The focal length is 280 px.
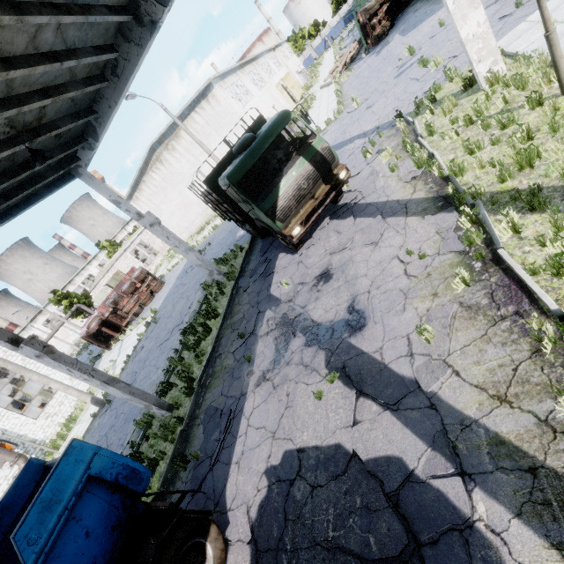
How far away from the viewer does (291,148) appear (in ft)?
31.5

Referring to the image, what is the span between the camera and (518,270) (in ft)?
13.9

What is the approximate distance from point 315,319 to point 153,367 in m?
11.0

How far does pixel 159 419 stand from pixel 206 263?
23.7 ft

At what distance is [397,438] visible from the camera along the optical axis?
414cm

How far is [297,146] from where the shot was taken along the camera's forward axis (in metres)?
9.19

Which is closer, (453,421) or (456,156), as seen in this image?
(453,421)

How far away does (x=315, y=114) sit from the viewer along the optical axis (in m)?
26.5

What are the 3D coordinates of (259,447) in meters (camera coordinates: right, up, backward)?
(-0.48, -3.51, -5.98)

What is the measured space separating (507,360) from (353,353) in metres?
2.52

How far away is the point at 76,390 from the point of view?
15945 millimetres

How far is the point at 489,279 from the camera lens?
4629 mm

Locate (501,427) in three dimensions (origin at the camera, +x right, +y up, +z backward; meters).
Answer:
(2.65, -1.76, -3.40)

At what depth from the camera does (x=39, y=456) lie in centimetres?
1994

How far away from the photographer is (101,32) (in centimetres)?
791

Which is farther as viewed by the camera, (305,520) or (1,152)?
(1,152)

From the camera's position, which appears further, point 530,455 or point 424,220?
point 424,220

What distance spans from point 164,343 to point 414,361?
1432cm

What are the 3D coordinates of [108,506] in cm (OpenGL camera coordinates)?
(-259, -336, -422)

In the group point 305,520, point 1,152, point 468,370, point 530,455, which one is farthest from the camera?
point 1,152

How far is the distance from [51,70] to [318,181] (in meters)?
7.50

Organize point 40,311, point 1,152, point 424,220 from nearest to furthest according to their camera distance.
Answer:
point 424,220, point 1,152, point 40,311

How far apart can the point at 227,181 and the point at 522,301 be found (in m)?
7.34
